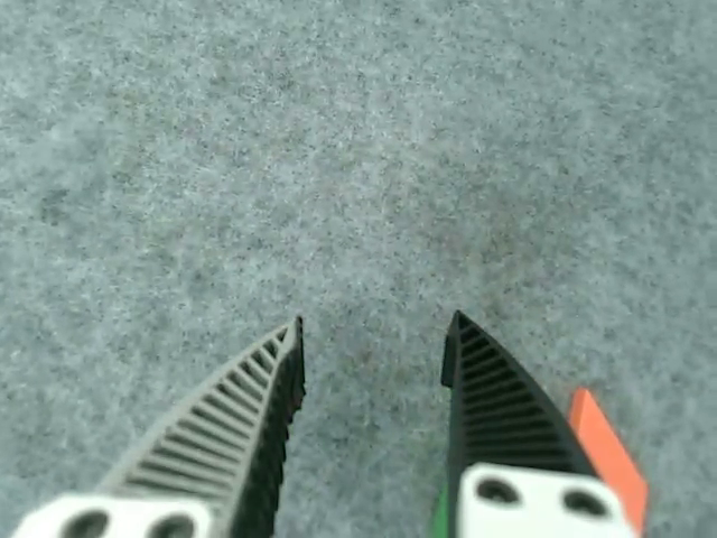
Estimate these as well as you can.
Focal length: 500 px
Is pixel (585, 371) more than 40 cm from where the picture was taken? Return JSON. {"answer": false}
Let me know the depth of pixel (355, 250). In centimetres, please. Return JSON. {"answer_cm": 17}
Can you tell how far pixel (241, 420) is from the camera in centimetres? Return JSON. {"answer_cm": 9}
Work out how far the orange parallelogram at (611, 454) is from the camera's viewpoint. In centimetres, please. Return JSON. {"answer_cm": 16}
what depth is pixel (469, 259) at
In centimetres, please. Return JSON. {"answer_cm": 18}
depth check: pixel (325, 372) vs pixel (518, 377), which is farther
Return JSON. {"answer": "pixel (325, 372)"}
